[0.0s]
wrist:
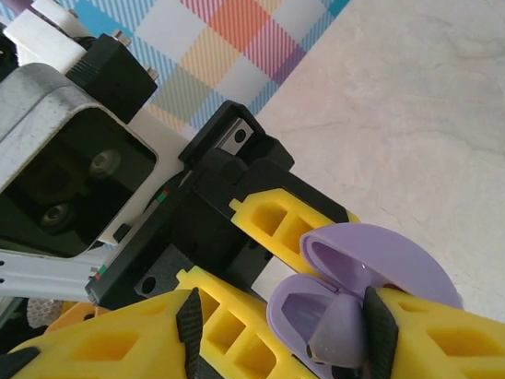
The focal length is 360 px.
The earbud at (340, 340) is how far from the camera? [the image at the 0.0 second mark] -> around 3.4 inches
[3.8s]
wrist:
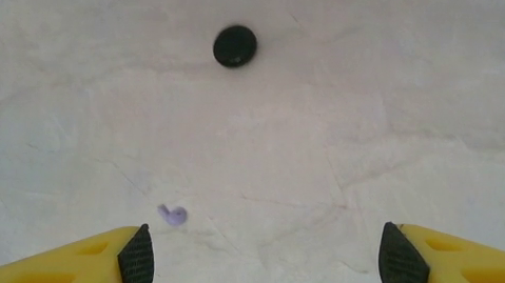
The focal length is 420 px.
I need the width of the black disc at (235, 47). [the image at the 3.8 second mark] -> around 1.9 inches
